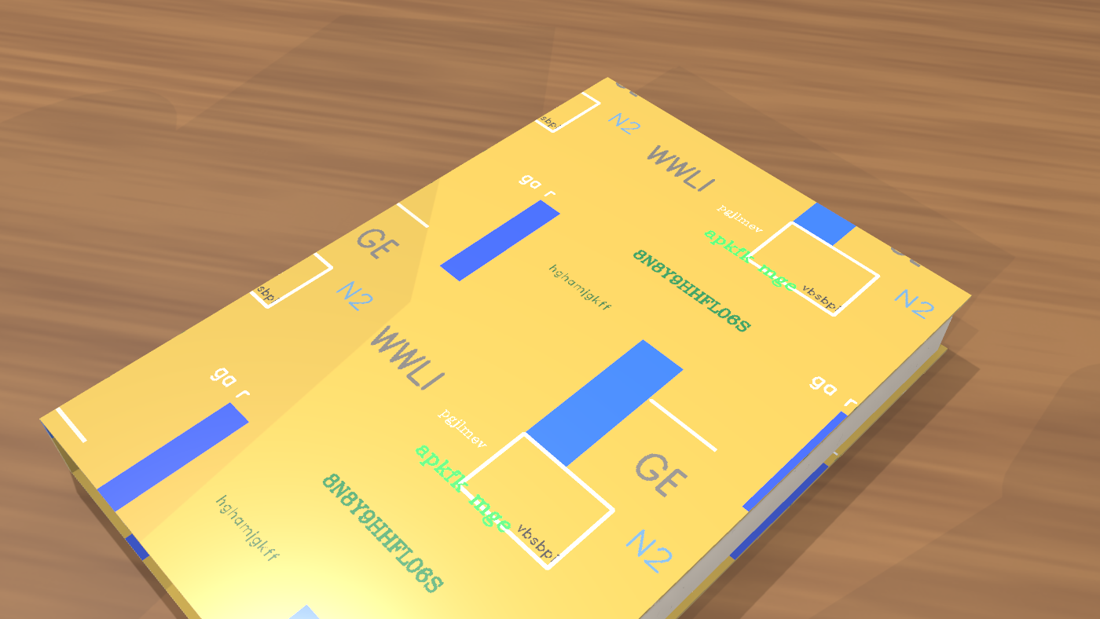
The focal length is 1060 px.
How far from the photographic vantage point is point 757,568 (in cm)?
22.1

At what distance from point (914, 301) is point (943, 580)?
0.206ft

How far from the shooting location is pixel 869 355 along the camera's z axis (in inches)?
9.18

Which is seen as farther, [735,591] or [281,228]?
[281,228]

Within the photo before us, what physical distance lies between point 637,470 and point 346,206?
12.5 cm

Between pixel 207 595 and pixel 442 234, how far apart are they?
0.332ft

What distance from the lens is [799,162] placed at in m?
0.307

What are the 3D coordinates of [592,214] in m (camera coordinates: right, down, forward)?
(0.011, -0.024, 0.262)

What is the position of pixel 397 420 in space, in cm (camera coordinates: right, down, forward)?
(-3.1, 2.3, 22.0)

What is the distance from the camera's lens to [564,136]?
0.282m

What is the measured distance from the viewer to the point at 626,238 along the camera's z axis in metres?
0.257

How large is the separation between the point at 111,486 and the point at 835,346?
0.154 meters

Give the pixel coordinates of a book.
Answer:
(515, 389)

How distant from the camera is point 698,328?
23.8 cm

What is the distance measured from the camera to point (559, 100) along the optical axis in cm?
32.5

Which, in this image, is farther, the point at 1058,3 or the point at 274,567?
the point at 1058,3

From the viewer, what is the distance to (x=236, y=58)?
33.8 cm
